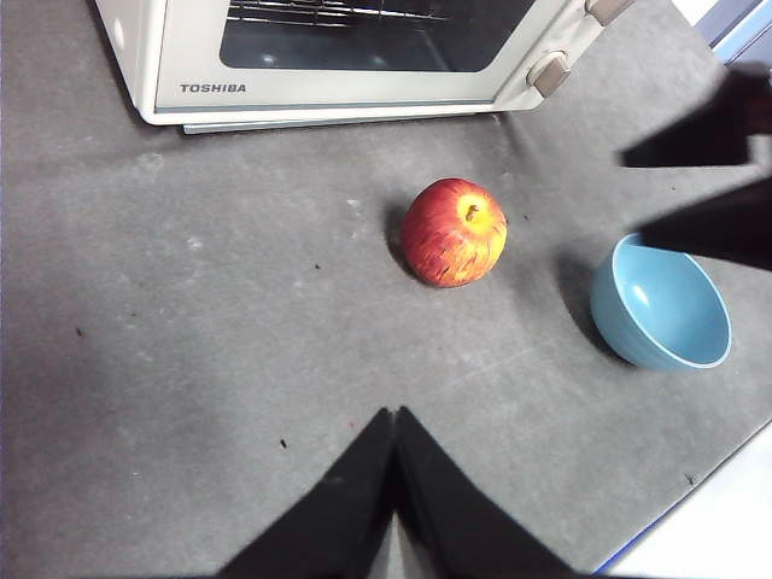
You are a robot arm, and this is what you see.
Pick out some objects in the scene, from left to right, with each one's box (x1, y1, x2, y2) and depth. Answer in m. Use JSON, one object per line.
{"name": "white toaster oven", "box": [96, 0, 632, 133], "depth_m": 0.325}
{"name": "red apple", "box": [400, 179, 507, 287], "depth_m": 0.369}
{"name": "light blue bowl", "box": [591, 234, 731, 370], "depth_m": 0.496}

